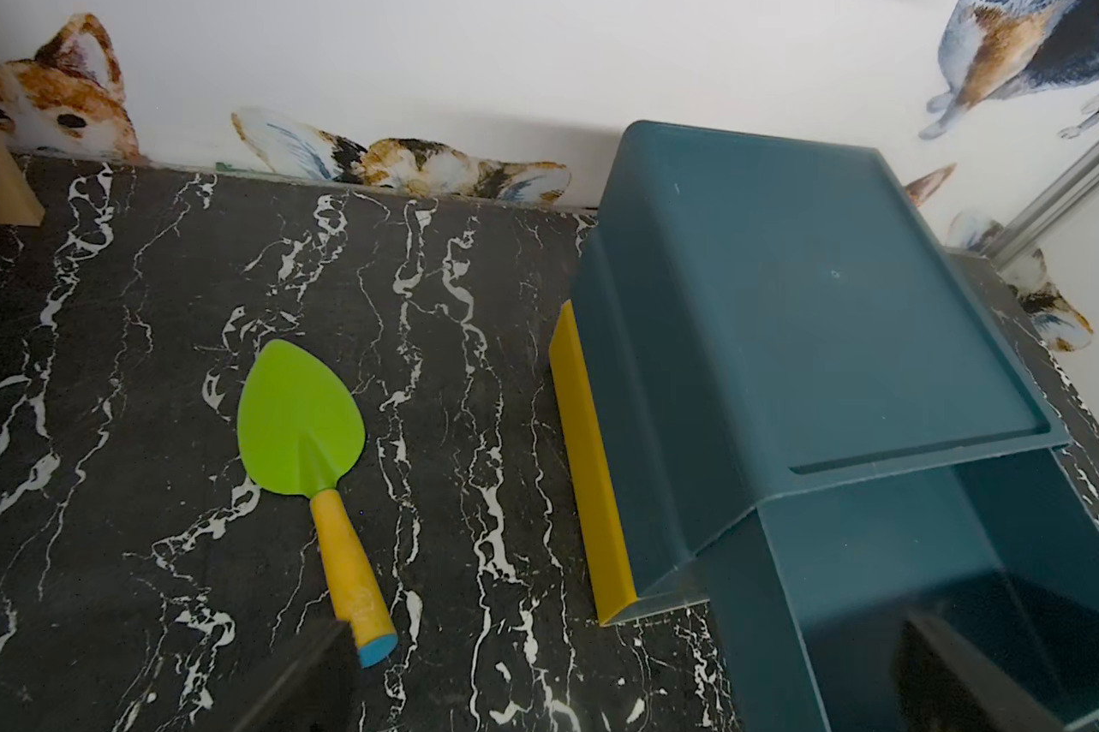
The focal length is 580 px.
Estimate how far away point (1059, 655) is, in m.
0.29
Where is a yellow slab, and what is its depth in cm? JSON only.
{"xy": [582, 435], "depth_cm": 39.4}
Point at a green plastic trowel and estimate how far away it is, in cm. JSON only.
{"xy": [297, 410], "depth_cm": 38.5}
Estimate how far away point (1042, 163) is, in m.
0.74
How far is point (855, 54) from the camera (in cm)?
55.8
